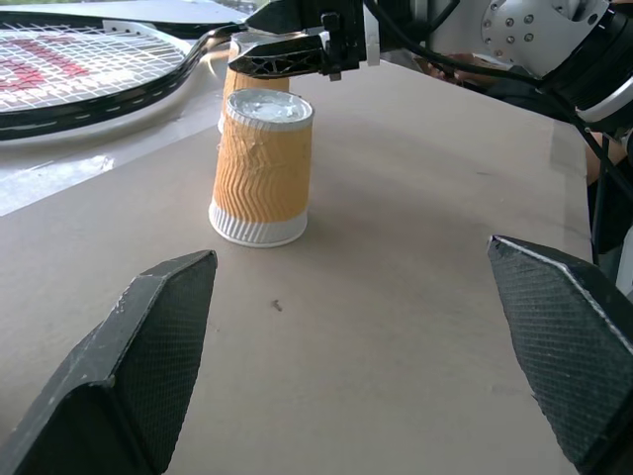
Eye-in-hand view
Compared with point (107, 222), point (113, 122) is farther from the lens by 10cm.
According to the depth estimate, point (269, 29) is 30cm from the camera.
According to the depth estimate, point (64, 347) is 17cm from the camera.
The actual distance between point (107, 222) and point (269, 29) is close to 19cm.
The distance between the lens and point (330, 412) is 17cm.
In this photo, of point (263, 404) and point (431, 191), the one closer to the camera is point (263, 404).
